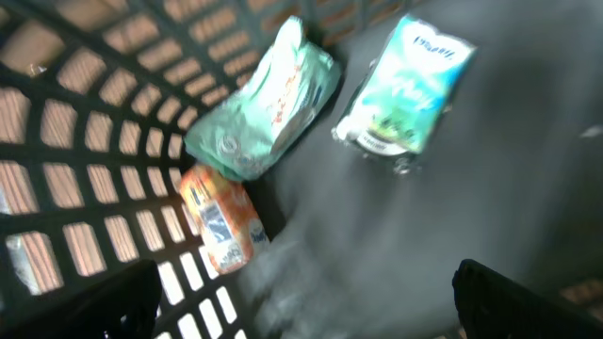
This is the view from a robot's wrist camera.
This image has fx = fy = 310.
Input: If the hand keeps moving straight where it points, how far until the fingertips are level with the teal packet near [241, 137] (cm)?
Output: About 12.3 centimeters, forward only.
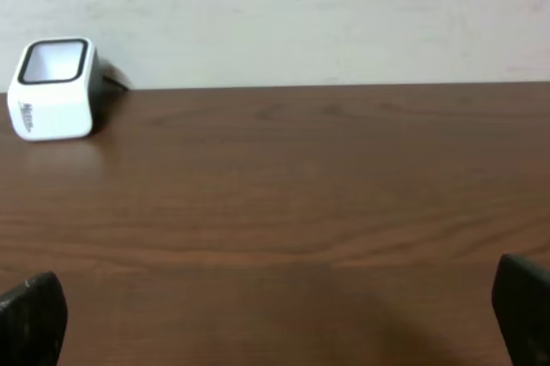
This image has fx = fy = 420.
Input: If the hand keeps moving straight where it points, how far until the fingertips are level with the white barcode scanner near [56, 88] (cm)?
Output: About 37.4 centimeters, forward only.
